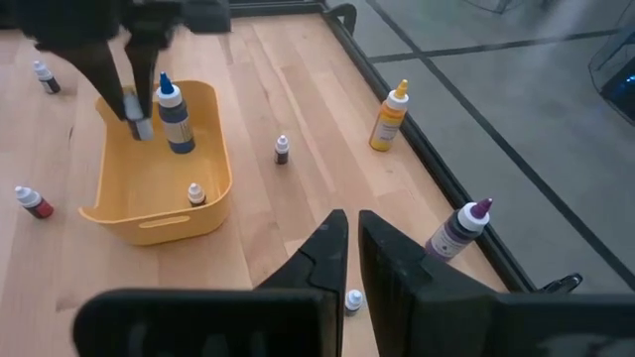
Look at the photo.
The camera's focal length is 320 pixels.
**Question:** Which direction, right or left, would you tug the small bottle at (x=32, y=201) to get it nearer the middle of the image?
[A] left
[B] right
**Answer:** [B] right

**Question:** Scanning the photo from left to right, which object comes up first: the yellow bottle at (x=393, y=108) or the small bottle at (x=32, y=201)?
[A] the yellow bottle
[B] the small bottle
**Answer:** [B] the small bottle

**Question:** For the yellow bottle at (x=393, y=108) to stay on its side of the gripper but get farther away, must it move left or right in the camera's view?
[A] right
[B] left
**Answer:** [A] right

